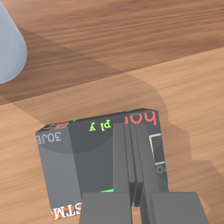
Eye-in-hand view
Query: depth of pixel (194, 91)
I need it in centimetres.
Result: 19.1 cm from the camera.
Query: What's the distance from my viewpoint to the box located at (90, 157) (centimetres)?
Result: It's about 14.2 cm away.
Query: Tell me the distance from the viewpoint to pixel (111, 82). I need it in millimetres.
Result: 180 mm from the camera.
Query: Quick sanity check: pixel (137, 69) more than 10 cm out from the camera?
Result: Yes
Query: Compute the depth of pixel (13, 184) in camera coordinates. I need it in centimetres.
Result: Around 17.6 cm.
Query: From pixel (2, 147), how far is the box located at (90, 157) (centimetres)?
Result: Close to 8.8 cm.
